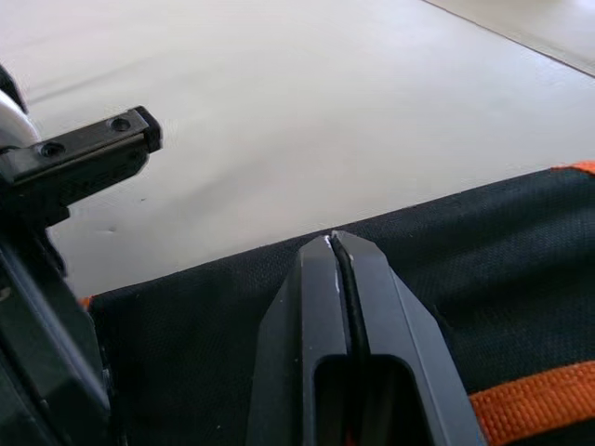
How far is pixel (x=536, y=407) located from pixel (x=588, y=72) (centimetres)? Round it. Number only.
16
closer to camera: pixel (x=536, y=407) or pixel (x=277, y=150)?
pixel (x=536, y=407)
I'd like to know the distance between pixel (x=102, y=319) and pixel (x=181, y=202). Report lengths in centimetres. Round it. Number only.
5
Is pixel (x=55, y=208) nearer to the camera than pixel (x=588, y=72), or the other way round?
pixel (x=55, y=208)
In terms of depth, which comes first from the camera: pixel (x=519, y=267) or pixel (x=181, y=202)?
pixel (x=519, y=267)
Estimate how far pixel (x=519, y=267) lies from pixel (x=277, y=150) in the physical scene. Report lengths in centimetres. Round it. Number only.
10
Compute the depth of pixel (x=102, y=319) in camera coordinates. Report lengths in centimetres. Round it. Number only.
10
